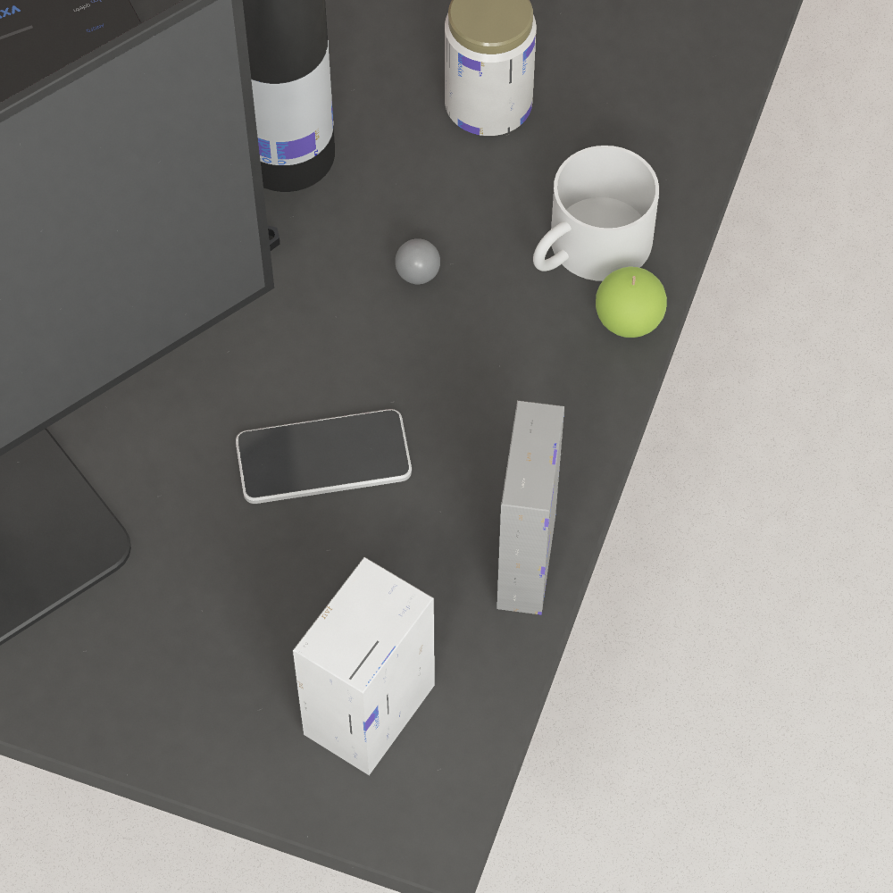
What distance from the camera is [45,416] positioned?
189.9 cm

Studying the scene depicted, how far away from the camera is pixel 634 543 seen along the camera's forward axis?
9.422 feet

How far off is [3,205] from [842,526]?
1.47 m

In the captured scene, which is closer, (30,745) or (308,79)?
(30,745)

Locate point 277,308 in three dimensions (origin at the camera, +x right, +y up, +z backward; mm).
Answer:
(-149, 121, -2115)

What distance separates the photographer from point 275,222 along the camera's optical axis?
216.1 cm

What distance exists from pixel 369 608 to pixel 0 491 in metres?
0.39

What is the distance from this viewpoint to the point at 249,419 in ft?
6.75

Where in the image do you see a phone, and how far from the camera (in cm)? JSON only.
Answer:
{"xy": [322, 455], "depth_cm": 203.1}

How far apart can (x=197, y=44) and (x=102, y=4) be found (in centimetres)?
58.2

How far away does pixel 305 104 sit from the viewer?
2.08 metres

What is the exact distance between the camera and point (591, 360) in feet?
6.85

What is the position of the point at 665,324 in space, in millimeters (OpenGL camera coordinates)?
(192, 107, -2106)

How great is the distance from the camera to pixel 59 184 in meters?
1.69

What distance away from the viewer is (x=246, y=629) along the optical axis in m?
1.96

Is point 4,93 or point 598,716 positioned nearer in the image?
point 4,93

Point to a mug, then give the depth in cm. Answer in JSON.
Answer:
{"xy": [601, 213], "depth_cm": 216.1}

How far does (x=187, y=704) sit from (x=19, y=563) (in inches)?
7.39

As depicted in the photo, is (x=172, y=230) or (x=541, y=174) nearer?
(x=172, y=230)
